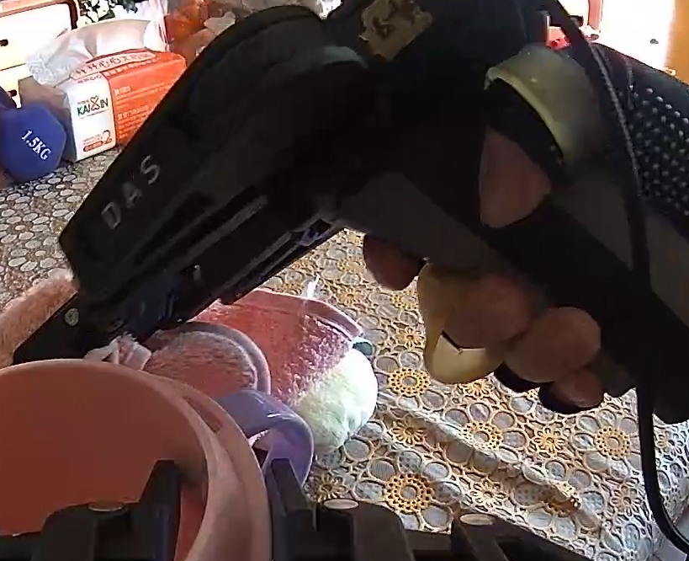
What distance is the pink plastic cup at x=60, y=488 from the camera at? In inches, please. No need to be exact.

6 in

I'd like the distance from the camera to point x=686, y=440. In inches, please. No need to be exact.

10 in

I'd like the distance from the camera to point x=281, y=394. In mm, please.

213 mm

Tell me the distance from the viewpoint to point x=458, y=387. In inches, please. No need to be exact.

11 in

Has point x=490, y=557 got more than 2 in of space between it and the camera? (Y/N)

Y

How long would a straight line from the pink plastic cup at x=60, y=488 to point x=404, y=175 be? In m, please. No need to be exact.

0.11 m

